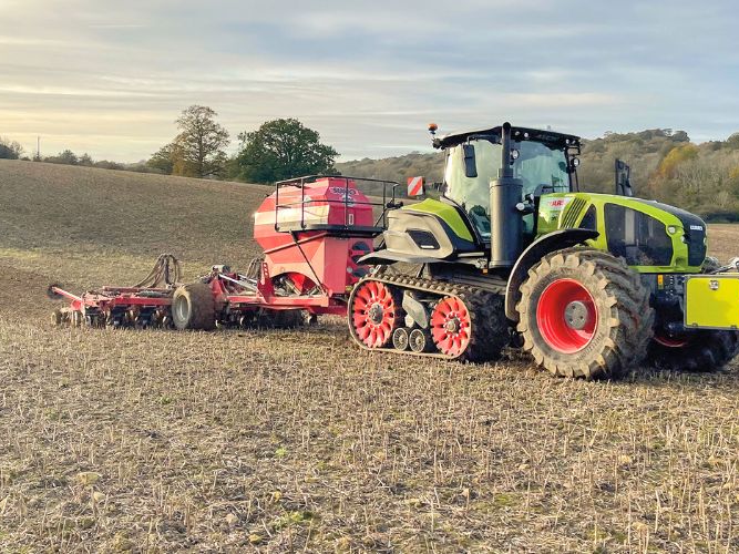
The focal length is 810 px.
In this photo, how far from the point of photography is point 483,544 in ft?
12.8

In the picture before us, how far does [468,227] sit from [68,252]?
21.6 metres

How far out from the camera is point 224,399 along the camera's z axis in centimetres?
730

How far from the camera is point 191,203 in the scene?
133 feet

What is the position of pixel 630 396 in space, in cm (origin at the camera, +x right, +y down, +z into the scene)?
(237, 108, 740)

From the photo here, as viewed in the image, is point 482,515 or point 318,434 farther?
point 318,434

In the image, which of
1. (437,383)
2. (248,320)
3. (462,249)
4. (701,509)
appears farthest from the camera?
(248,320)

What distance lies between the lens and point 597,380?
797cm

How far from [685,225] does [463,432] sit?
3.96 m

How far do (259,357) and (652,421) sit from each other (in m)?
4.98

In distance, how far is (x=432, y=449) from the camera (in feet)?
18.3

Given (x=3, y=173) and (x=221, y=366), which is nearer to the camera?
(x=221, y=366)

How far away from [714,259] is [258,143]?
2271 inches

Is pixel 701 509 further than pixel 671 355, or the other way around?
pixel 671 355

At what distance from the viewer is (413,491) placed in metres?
4.72

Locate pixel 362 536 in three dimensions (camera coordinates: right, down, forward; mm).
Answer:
(-33, 1280, 4008)

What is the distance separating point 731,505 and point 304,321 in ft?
34.3

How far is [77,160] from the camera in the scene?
7206 centimetres

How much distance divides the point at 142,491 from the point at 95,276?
19.1m

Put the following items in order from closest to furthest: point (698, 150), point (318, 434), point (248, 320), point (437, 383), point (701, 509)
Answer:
point (701, 509)
point (318, 434)
point (437, 383)
point (248, 320)
point (698, 150)

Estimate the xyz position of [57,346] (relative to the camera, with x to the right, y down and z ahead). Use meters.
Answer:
(-4.12, 0.91, 10.70)

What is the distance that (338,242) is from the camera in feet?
38.5

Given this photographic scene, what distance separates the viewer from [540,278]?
8.29 m
